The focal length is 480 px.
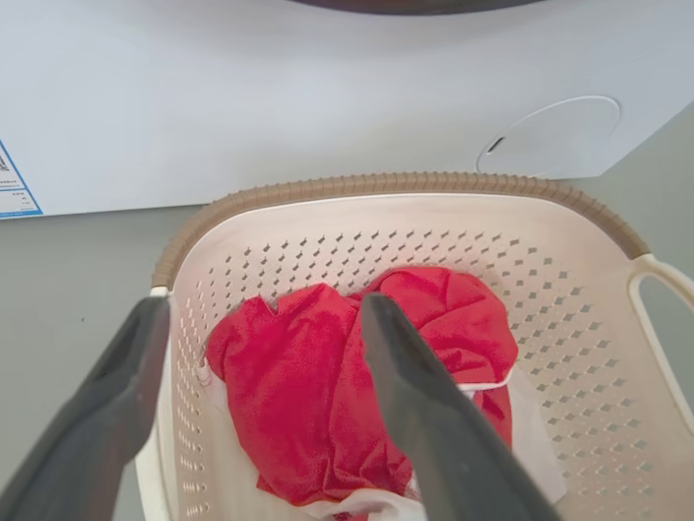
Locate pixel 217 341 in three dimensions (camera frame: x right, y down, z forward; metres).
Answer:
(-0.096, 0.059, 0.344)

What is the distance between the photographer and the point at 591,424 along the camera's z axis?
342 mm

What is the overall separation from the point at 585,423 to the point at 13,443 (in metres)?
0.388

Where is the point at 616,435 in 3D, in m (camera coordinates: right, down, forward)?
(0.169, 0.111, 0.326)

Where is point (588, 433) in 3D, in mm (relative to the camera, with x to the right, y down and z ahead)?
(159, 116, 343)

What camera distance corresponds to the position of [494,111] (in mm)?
398

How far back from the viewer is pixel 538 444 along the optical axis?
14.22 inches

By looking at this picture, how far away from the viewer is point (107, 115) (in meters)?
0.279

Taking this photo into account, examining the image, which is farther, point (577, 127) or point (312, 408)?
point (577, 127)

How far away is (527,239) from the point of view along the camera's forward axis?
1.139 ft

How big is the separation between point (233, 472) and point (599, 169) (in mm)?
448

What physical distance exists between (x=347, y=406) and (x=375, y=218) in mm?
127

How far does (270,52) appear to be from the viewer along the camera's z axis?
0.891 ft

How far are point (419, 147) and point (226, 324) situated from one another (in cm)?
21.0

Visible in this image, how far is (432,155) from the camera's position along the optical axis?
0.424 meters

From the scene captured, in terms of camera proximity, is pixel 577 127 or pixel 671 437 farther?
pixel 577 127

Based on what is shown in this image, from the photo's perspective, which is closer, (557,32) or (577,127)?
(557,32)

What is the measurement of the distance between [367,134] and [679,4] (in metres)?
0.212

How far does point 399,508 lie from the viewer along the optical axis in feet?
0.853

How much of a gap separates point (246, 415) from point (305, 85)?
22.3cm

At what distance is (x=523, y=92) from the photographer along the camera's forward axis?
386mm
